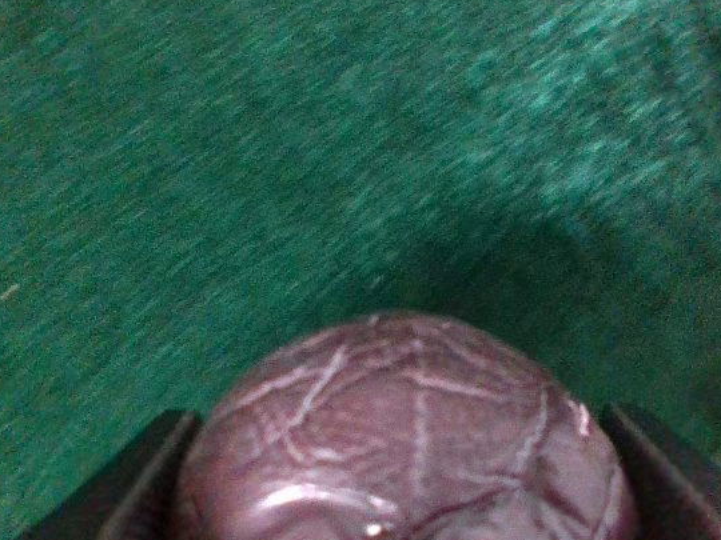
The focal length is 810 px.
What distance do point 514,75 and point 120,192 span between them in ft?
0.340

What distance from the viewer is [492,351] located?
0.095 meters

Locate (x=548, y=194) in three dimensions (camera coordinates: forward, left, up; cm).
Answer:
(21.0, -4.9, 2.0)

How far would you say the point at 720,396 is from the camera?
21.5 centimetres

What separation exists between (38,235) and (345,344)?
5.04 inches

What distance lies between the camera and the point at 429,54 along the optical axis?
0.679ft

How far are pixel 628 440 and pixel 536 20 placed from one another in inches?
5.41

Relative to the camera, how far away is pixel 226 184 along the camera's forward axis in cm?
20.0

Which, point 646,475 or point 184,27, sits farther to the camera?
point 184,27

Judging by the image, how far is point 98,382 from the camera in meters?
0.197

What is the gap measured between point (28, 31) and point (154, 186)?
0.153 ft

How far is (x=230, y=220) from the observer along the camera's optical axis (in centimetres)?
20.1

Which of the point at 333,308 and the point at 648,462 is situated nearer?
the point at 648,462

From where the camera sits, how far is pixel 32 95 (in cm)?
19.6

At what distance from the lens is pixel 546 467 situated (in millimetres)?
84

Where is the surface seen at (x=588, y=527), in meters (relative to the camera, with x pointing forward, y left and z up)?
(0.085, -0.024, -0.027)

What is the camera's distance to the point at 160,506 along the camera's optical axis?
94 mm

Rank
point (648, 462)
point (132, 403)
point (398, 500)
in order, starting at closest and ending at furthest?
1. point (398, 500)
2. point (648, 462)
3. point (132, 403)

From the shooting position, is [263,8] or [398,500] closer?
[398,500]

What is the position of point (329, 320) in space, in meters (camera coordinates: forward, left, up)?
(0.203, 0.008, -0.013)

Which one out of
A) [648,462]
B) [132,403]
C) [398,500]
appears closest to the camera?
[398,500]

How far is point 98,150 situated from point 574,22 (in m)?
0.125

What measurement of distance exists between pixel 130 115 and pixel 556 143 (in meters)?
0.108
